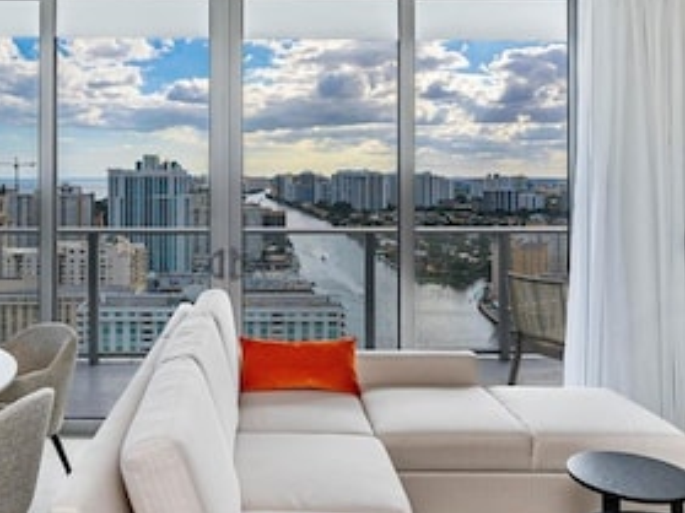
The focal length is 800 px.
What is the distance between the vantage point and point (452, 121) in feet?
15.9

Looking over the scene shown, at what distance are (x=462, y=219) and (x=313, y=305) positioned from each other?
1.04m

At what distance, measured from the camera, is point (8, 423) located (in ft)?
7.34

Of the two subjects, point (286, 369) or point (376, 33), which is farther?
point (376, 33)

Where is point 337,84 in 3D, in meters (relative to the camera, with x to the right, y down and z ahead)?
(-0.04, -1.01, 4.61)

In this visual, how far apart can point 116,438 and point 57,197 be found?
276cm

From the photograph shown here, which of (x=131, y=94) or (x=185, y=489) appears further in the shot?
(x=131, y=94)

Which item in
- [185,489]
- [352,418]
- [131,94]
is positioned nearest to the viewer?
[185,489]

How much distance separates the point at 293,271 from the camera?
4731 mm

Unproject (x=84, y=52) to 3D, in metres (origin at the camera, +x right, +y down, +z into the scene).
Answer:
(-1.50, -1.18, 4.39)

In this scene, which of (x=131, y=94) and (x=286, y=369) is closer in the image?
(x=286, y=369)

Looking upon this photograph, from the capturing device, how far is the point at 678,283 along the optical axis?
15.0 feet

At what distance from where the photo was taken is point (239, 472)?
2.74m

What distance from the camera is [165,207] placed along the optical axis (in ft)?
15.0

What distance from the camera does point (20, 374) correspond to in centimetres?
341

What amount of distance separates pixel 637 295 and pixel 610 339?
0.91 feet

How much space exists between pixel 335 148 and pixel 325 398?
163cm

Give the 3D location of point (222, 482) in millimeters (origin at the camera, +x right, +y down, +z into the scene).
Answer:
(-310, 563, 2020)

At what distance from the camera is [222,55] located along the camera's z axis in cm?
441

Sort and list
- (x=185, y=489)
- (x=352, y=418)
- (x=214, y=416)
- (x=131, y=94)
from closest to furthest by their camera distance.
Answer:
(x=185, y=489)
(x=214, y=416)
(x=352, y=418)
(x=131, y=94)

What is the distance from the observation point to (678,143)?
452 centimetres

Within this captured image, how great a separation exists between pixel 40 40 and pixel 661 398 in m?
3.94

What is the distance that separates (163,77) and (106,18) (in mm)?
475
